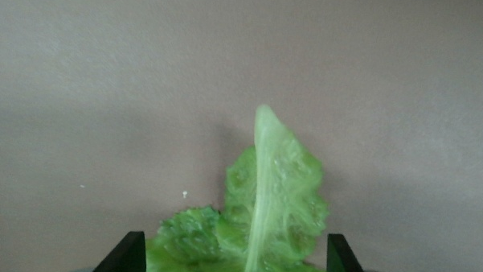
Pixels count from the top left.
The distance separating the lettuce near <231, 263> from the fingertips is 2 centimeters.
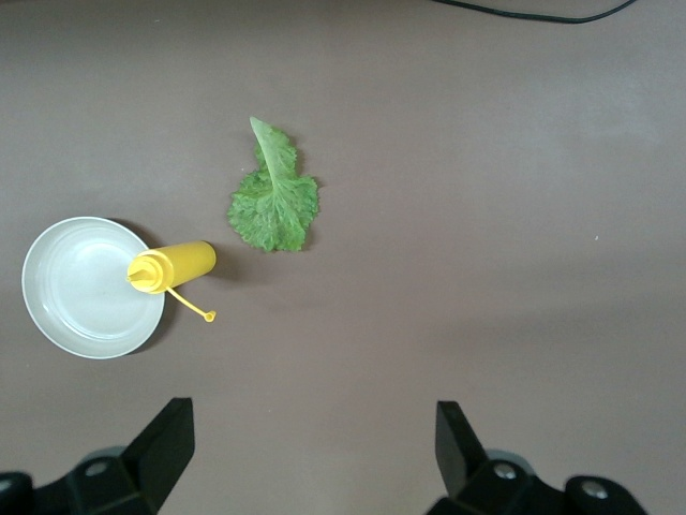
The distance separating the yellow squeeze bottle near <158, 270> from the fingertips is 32 centimeters.
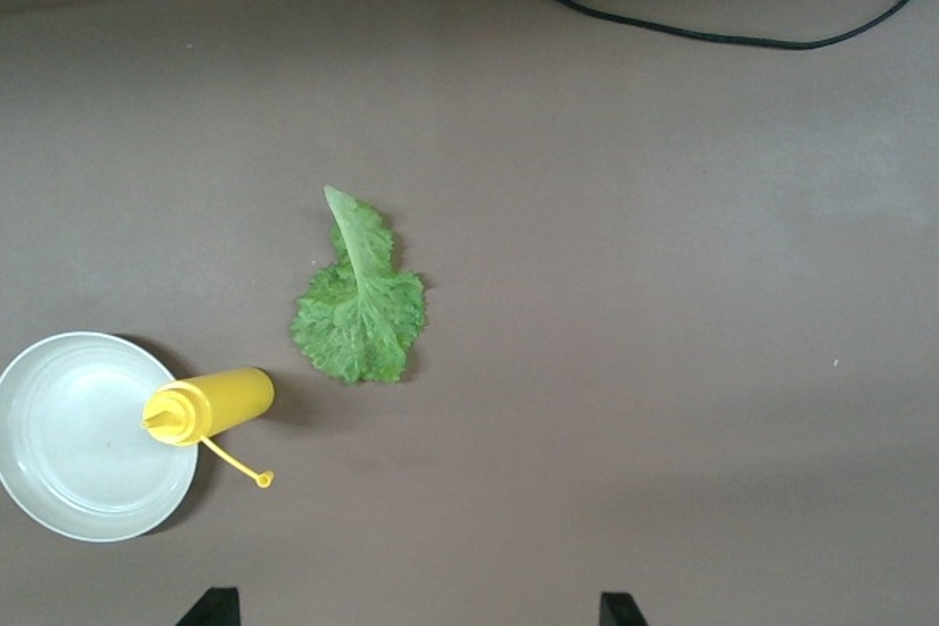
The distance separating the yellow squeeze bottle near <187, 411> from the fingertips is 32 centimeters.
